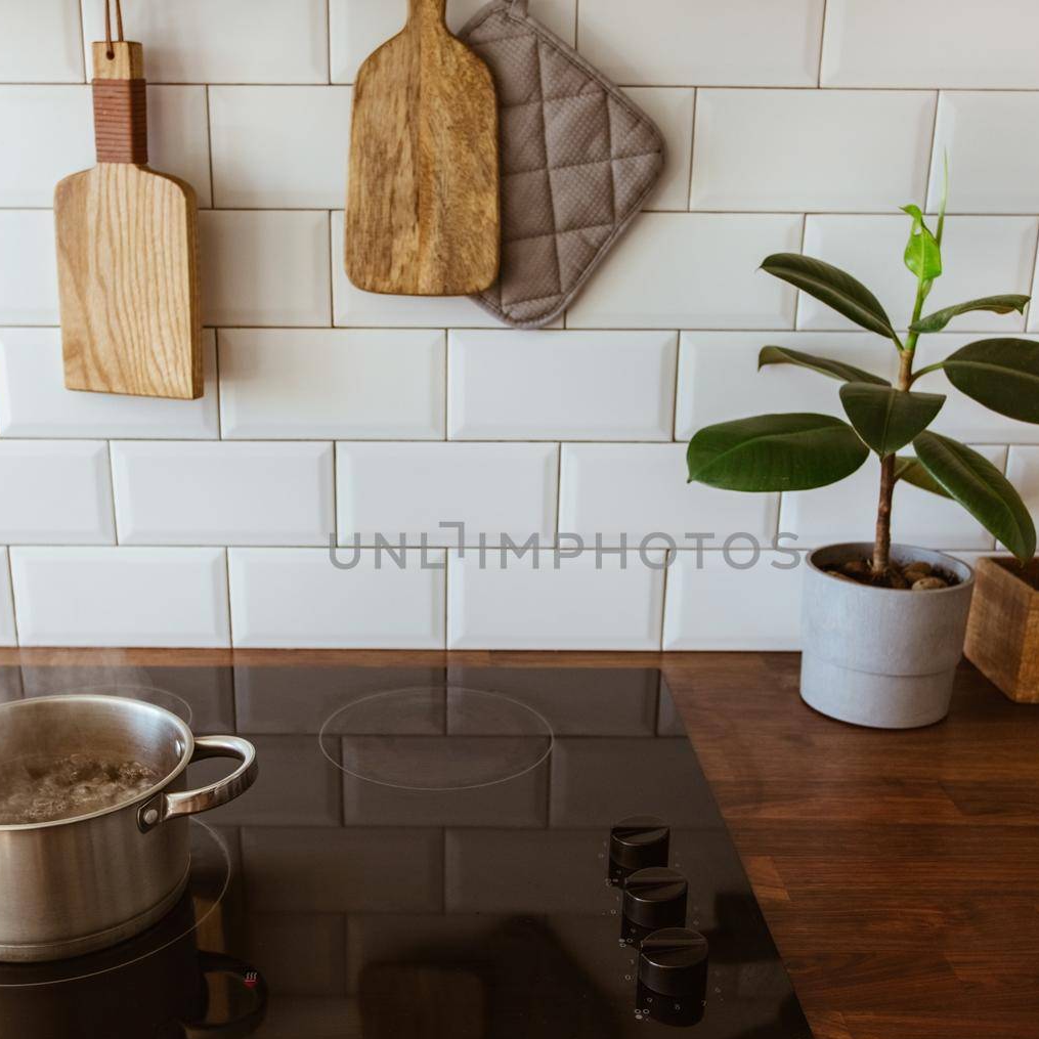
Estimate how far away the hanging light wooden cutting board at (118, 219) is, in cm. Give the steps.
Edges: (116, 40), (134, 397)
Physical size ≈ 29.0 cm
Apparent size = √((134 − 116)² + (397 − 40)²) = 357 px
Focal length ≈ 1210 px
Depth = focal length × physical size / apparent size = 1210 × 29.0 / 357 = 98.3 cm
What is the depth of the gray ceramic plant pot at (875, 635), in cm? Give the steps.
Edges: (895, 544), (895, 729)
Physical size ≈ 14.8 cm
Apparent size = 729 − 544 = 185 px
Depth = focal length × physical size / apparent size = 1210 × 14.8 / 185 = 96.8 cm
